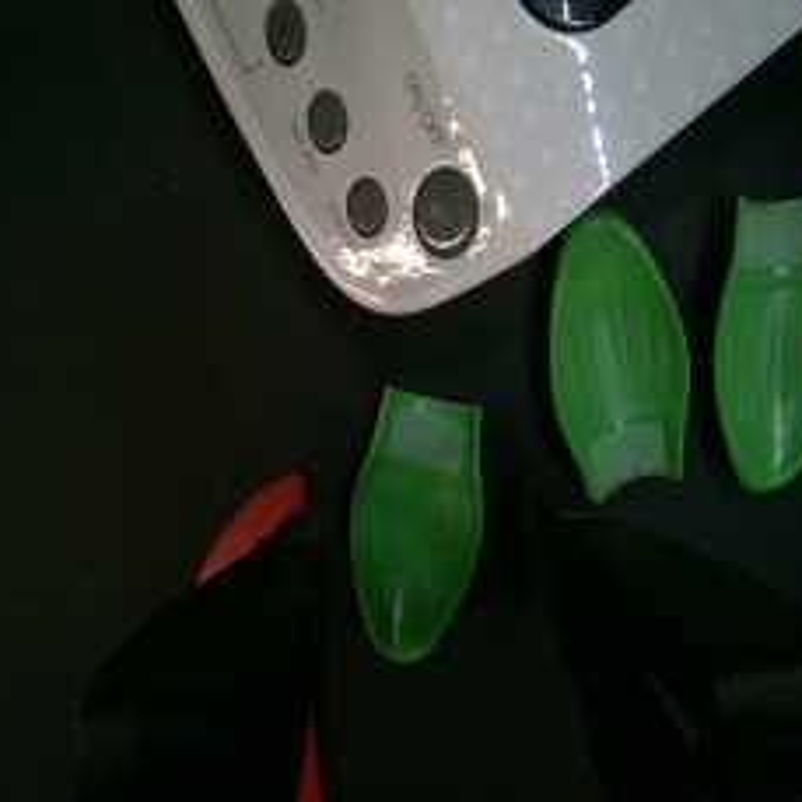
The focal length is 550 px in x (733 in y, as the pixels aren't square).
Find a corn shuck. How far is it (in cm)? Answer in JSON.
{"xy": [422, 527], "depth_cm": 13.5}
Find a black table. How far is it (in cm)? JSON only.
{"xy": [96, 386], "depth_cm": 14.0}
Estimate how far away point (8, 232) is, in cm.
13.4
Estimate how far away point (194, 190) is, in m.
0.13
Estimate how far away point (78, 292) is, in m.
0.14
